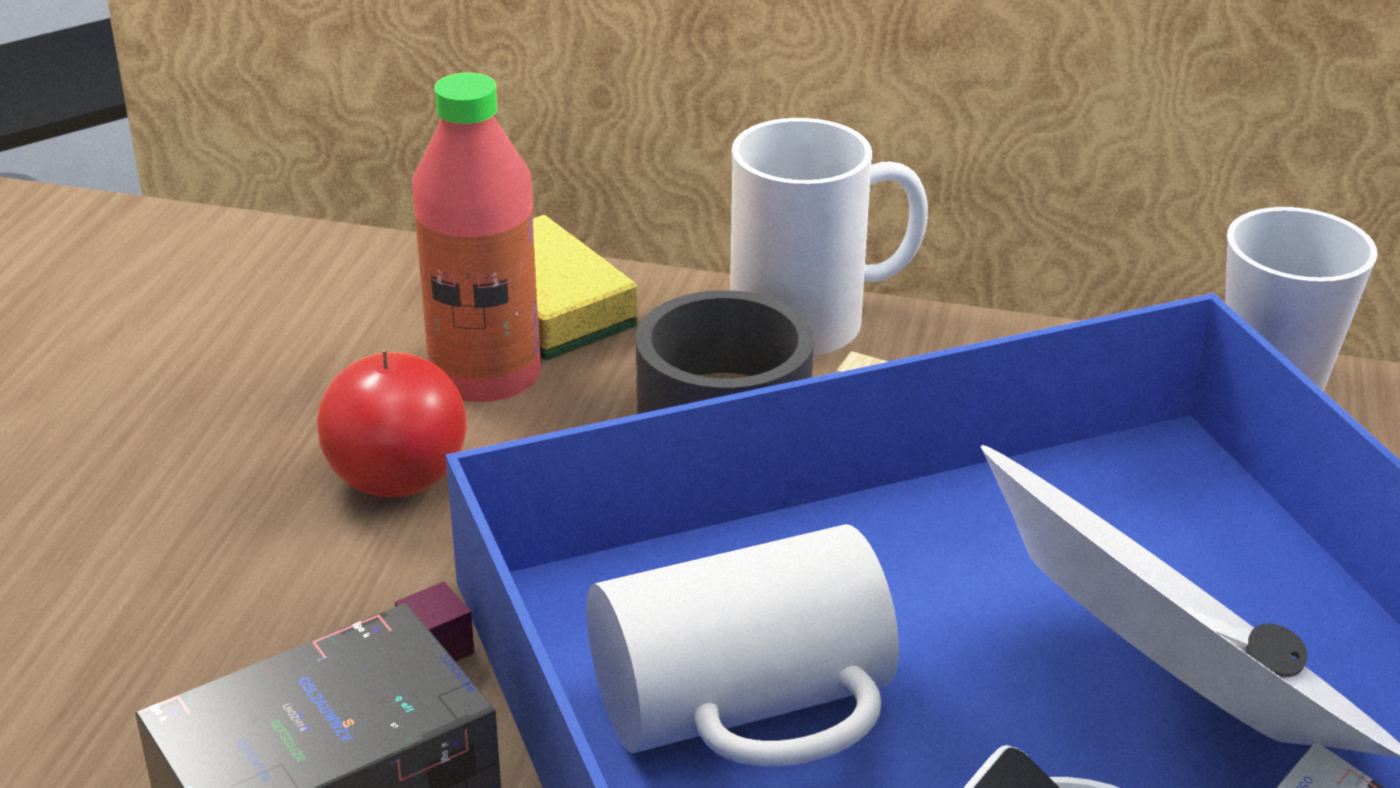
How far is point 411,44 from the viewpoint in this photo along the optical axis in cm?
143.2

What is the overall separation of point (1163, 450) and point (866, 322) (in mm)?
190

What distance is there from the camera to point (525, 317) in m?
1.030

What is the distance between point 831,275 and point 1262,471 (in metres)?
0.246

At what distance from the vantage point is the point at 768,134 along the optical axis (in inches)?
42.43

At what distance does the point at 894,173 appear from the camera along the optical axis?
1.066m

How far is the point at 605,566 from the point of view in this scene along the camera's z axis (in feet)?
3.044

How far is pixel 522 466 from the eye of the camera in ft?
2.929

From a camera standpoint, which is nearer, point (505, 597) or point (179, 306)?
point (505, 597)

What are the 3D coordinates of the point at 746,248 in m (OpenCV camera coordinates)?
(0.025, -0.078, 1.058)

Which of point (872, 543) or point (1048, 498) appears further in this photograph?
point (872, 543)

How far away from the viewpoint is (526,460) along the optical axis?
0.892 meters

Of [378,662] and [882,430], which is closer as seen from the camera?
[378,662]

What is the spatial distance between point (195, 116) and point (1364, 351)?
88.7 centimetres

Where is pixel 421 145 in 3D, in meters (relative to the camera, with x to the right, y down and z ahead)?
(-0.210, -0.187, 1.478)

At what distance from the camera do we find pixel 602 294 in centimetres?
107.9

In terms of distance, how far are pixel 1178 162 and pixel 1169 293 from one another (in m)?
0.104
